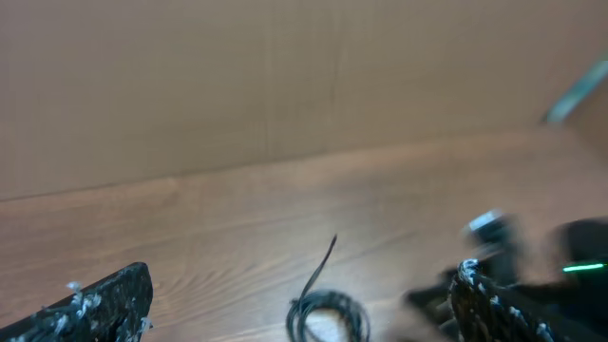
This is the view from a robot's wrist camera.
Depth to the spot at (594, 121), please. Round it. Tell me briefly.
It's 85 centimetres away.
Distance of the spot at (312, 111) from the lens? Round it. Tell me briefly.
Somewhere near 69 centimetres.
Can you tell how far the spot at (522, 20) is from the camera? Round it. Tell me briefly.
Somewhere near 62 centimetres.
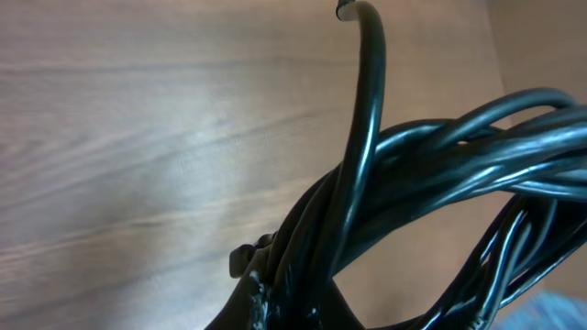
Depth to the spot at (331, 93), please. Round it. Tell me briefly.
It's 56 centimetres away.
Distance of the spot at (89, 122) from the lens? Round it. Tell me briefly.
Somewhere near 39 centimetres.
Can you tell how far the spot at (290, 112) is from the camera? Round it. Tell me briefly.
Somewhere near 52 centimetres.
